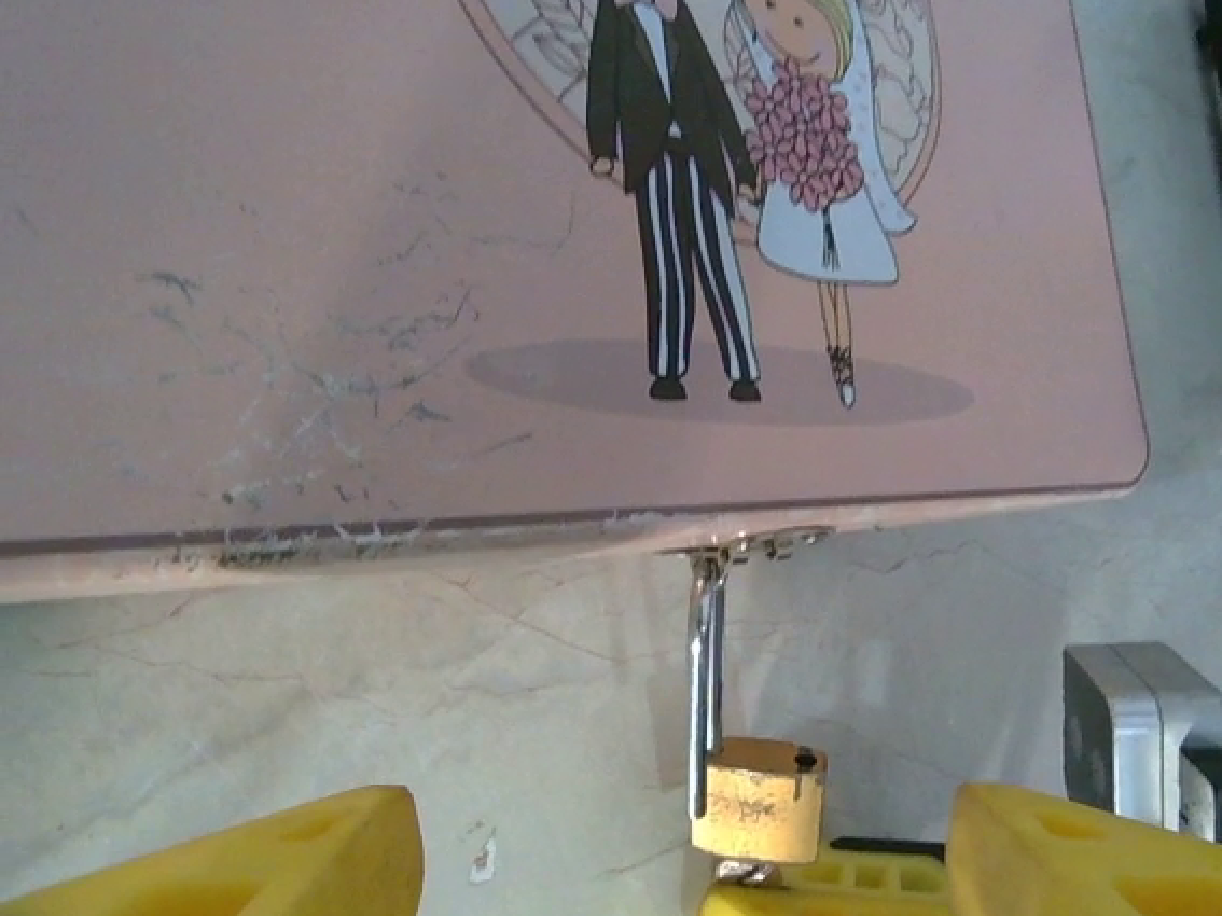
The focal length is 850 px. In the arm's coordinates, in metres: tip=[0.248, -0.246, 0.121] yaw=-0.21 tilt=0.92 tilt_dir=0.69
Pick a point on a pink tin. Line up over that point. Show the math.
Pink tin: at (326, 251)
Spot straight below the gripper: (363, 771)
Offset right in the picture ≈ -0.038 m
Offset up in the picture ≈ 0.063 m
Picture right, in the arm's axes = (cos(yaw), sin(yaw)) = (cos(-0.21), sin(-0.21)) = (0.978, -0.208)
Picture up, in the arm's axes = (-sin(yaw), cos(yaw)) = (0.208, 0.978)
Move = offset right × picture right + offset up × picture up = -0.038 × (0.978, -0.208) + 0.063 × (0.208, 0.978) = (-0.024, 0.070) m
Target = tip + move = (0.248, -0.246) + (-0.024, 0.070) = (0.224, -0.176) m
Distance to move = √((-0.024)² + 0.070²) = 0.074 m
Lined up already (within 0.02 m)? 0.074 ≥ 0.02, so no
